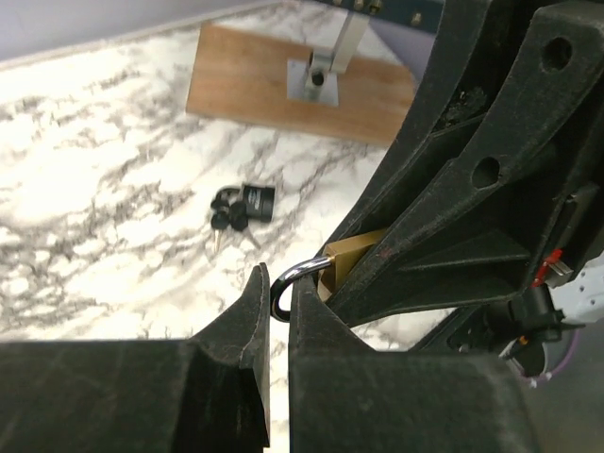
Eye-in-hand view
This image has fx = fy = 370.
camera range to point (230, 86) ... 65.8 centimeters
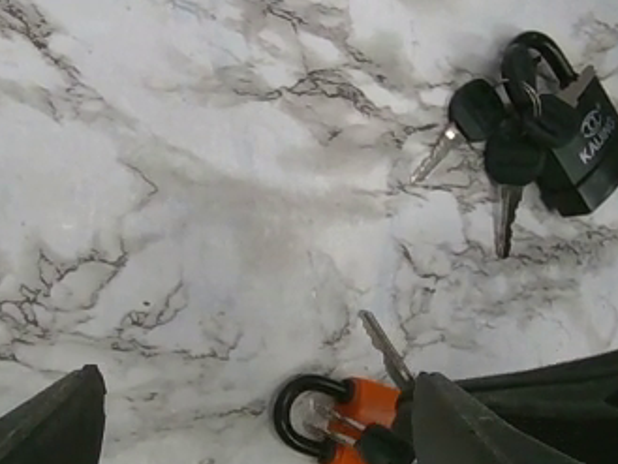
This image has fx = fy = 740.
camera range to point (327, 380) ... 29.7 centimeters
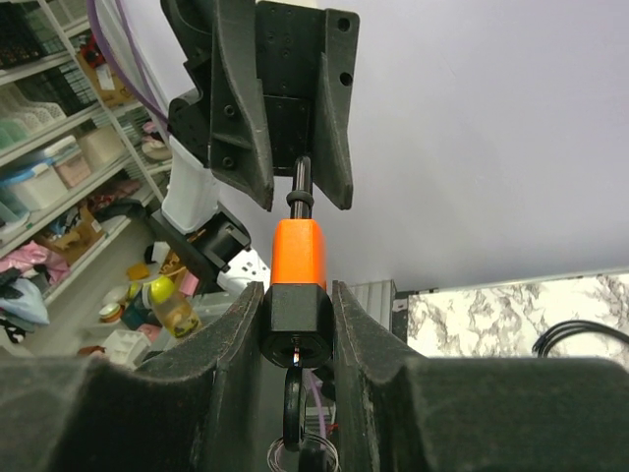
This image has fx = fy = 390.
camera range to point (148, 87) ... 64.6 centimeters
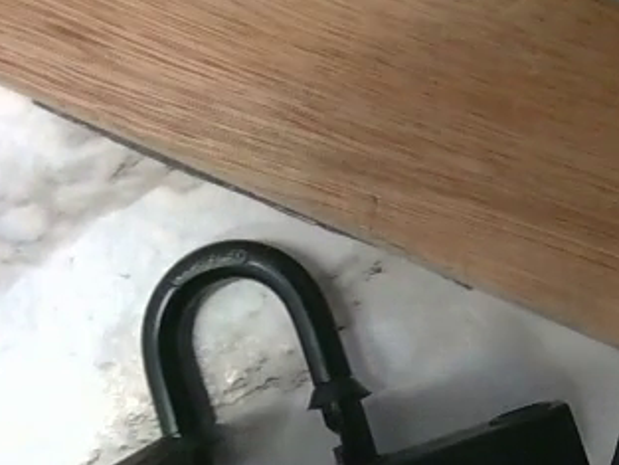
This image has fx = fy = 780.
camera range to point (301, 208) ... 16.5 centimeters
